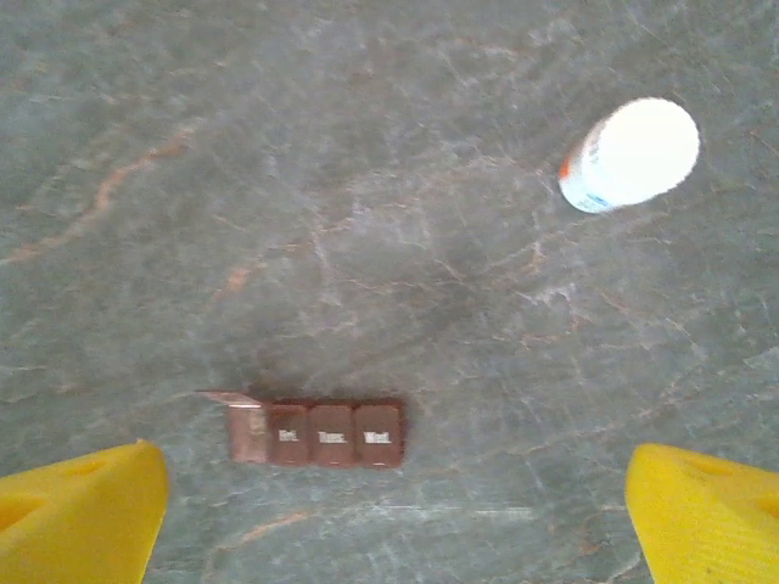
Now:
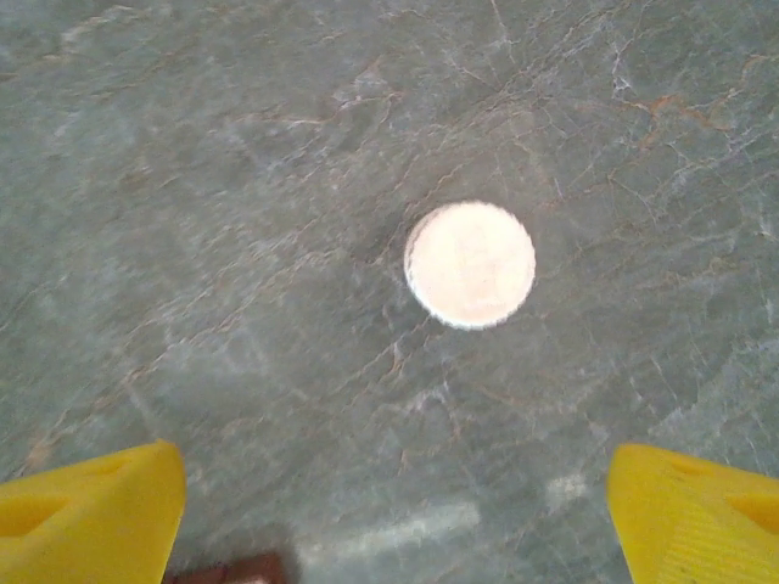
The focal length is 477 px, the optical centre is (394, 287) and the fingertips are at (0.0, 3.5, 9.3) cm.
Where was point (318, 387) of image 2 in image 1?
[466, 267]
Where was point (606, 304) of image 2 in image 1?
[727, 242]
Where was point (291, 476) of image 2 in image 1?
[427, 337]
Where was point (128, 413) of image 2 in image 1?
[310, 260]
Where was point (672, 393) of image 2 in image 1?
[773, 332]
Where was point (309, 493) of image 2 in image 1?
[439, 354]
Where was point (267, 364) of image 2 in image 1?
[430, 240]
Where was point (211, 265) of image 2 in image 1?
[402, 154]
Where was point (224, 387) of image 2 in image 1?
[391, 253]
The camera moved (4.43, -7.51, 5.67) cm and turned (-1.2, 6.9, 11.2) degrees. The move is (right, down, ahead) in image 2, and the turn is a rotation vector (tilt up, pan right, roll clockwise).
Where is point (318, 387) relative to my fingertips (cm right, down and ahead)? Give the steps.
In image 1: (466, 267)
Lens distortion: small
With the camera's turn undone = (466, 267) rotated by (1.2, -6.9, -11.2) degrees = (402, 249)
Disparity in y = 249 - 387 = -138 px
Pixels from centre = 249 - 287 = -38 px
Depth = (focal length * move down - pixels from centre * move ahead) / disparity = (477 * (-7.51) - (-38) * 5.67) / (-138) = (-3582.27 - (-215.46)) / (-138) = -3366.81 / (-138) = 24.4 cm
Right of the camera = (x - centre x) * depth / focal length = (318 - 394) * 24.4 / 477 = -3.9 cm
Down from the camera = (y - centre y) * depth / focal length = (387 - 287) * 24.4 / 477 = 5.1 cm
Offset = (right, down, depth) - fingertips = (-3.9, 5.1, 24.4) - (0.0, 3.5, 9.3) = (-3.9, 1.6, 15.1) cm
Between the fingers? no
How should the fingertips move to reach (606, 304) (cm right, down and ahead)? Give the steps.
In image 1: (727, 242)
Lens distortion: small
With the camera's turn undone = (727, 242) rotated by (1.2, -6.9, -11.2) degrees = (635, 181)
Disparity in y = 181 - 304 = -123 px
Pixels from centre = 181 - 287 = -106 px
Depth = (focal length * move down - pixels from centre * move ahead) / disparity = (477 * (-7.51) - (-106) * 5.67) / (-123) = (-3582.27 - (-601.02)) / (-123) = -2981.25 / (-123) = 24.2 cm
Right of the camera = (x - centre x) * depth / focal length = (606 - 394) * 24.2 / 477 = 10.8 cm
Down from the camera = (y - centre y) * depth / focal length = (304 - 287) * 24.2 / 477 = 0.9 cm
Offset = (right, down, depth) - fingertips = (10.8, 0.9, 24.2) - (0.0, 3.5, 9.3) = (10.8, -2.6, 14.9) cm
Between the fingers? no
